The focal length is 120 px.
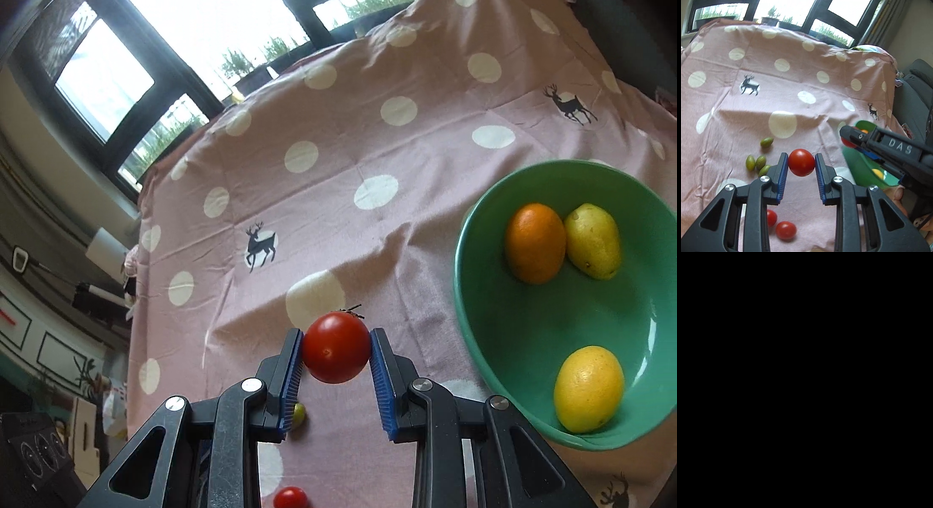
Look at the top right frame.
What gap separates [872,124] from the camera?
31.9 centimetres

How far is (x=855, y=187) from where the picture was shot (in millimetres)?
71

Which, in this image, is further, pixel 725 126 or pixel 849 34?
pixel 849 34

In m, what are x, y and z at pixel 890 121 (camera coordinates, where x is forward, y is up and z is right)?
(0.600, 0.026, 0.516)

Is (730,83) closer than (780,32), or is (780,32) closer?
(730,83)

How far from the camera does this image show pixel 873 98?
57.8 cm

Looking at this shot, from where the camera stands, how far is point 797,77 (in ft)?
1.506

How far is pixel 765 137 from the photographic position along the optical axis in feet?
0.791

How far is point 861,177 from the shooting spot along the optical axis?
0.210 meters

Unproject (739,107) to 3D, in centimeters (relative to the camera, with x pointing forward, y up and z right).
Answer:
(23.9, 4.2, -15.3)

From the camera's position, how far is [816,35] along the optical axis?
103.4 cm

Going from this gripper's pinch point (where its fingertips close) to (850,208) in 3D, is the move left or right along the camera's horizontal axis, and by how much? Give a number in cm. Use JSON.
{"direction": "right", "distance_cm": 2.8}

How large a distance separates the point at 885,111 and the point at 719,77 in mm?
802

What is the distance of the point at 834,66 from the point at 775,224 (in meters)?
0.658

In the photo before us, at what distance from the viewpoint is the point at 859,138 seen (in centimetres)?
11.8

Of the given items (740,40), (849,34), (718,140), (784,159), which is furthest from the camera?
(849,34)

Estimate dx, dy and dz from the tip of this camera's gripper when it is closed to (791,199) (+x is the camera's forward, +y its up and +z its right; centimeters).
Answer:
(4.8, -9.2, -2.1)

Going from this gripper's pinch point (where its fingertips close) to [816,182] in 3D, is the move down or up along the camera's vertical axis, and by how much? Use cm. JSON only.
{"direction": "down", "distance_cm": 7.4}

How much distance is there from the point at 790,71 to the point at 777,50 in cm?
11.8

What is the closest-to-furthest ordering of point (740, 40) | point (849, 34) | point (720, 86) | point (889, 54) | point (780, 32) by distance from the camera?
point (720, 86), point (740, 40), point (780, 32), point (889, 54), point (849, 34)

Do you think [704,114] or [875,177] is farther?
[704,114]

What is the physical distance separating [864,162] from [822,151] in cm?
9.6

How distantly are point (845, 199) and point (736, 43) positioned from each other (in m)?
0.570

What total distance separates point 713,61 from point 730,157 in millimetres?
360

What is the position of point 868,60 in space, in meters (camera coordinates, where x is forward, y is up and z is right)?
(0.574, 0.397, 0.374)

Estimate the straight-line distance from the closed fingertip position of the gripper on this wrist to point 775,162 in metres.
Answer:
0.109

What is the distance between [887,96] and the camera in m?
0.590
